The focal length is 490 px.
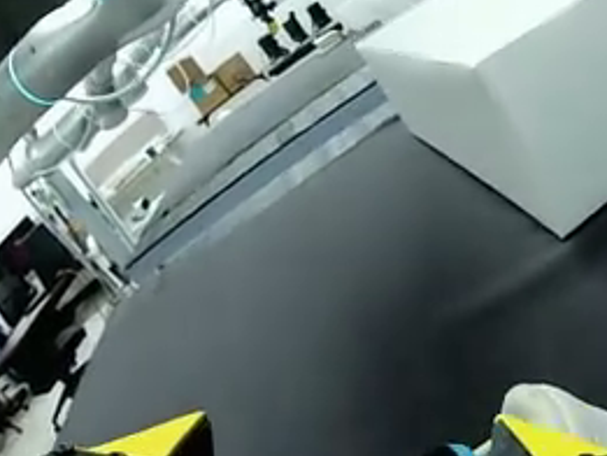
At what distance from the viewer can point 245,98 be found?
4.153m

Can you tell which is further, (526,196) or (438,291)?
(438,291)

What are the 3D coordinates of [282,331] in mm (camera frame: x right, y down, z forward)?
(-21, 99, 461)

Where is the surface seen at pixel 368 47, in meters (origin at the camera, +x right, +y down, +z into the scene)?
(0.071, -0.205, 0.526)

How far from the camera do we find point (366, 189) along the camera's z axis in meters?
0.601

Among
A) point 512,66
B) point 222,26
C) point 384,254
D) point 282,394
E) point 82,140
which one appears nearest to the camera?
point 512,66

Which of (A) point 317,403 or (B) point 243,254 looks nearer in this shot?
(A) point 317,403

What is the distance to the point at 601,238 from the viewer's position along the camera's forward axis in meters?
0.282

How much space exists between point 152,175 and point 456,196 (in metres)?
4.116

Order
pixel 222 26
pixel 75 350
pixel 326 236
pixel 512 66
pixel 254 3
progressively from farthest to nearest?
pixel 222 26 > pixel 75 350 > pixel 254 3 > pixel 326 236 > pixel 512 66

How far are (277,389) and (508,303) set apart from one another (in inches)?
7.92

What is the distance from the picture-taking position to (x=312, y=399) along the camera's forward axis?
35.3 centimetres

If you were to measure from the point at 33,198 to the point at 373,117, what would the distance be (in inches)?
64.27

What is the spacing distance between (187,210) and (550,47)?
106.7 cm

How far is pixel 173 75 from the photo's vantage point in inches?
165.95

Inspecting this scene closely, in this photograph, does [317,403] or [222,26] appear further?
[222,26]

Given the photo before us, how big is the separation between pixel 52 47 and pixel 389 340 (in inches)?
19.18

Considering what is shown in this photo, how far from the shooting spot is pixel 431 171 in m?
0.522

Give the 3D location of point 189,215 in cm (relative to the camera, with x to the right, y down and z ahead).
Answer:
(-28.0, -3.2, 117.7)

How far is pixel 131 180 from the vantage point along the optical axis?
166.49 inches

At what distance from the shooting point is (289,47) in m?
3.788

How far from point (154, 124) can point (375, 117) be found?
13.185 feet

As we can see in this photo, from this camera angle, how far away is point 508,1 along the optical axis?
0.332 m
